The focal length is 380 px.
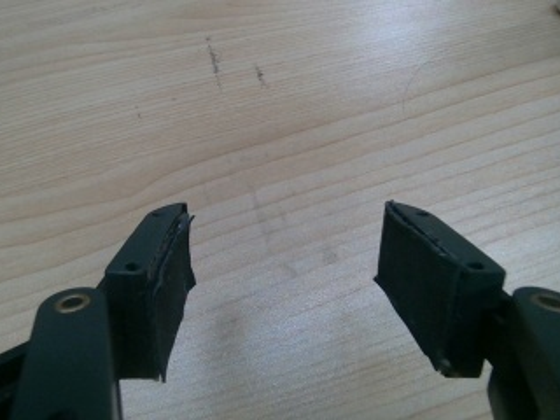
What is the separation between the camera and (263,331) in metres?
0.133

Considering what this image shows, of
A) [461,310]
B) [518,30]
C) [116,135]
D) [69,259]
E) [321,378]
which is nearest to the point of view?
[461,310]

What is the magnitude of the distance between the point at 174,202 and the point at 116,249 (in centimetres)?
3.0

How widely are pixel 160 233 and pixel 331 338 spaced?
0.253 ft

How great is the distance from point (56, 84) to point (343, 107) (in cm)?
15.1

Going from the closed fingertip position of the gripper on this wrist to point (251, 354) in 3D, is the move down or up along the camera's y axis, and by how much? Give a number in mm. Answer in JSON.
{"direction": "down", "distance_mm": 42}

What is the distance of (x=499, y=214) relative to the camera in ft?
0.507

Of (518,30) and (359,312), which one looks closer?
(359,312)

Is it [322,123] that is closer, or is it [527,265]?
[527,265]

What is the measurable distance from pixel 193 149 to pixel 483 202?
0.405 ft

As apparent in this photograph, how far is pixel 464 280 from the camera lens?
7.3 centimetres

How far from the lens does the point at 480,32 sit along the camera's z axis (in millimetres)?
204

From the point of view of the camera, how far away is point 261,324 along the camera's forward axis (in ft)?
0.440

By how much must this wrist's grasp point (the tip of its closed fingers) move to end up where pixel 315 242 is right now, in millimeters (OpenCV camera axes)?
(14, 5, 35)

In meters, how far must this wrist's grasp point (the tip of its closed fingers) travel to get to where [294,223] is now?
0.040

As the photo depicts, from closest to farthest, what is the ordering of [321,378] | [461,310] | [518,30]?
[461,310], [321,378], [518,30]

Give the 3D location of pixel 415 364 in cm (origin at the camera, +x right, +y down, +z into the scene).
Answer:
(4.4, 5.1, 12.8)

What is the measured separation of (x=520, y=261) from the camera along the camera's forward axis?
14.5 centimetres

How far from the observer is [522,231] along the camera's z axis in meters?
0.151

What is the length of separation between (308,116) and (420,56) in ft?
0.224

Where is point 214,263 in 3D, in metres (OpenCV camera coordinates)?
(-0.026, 0.021, 0.145)

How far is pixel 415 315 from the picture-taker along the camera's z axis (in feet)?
0.292

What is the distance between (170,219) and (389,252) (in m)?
0.056

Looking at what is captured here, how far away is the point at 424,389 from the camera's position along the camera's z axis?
4.90 inches

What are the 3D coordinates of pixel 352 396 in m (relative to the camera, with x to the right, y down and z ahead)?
(0.023, 0.060, 0.123)

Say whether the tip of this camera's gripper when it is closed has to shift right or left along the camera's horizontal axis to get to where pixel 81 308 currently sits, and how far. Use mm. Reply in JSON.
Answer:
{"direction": "left", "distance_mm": 33}

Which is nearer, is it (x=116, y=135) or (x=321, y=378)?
(x=321, y=378)
